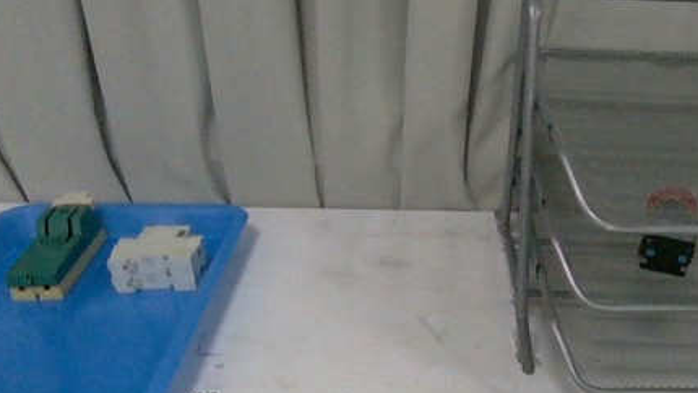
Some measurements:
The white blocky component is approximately 8.5 cm in width.
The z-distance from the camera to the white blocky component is 59.0 cm.
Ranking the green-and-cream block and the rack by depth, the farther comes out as the green-and-cream block.
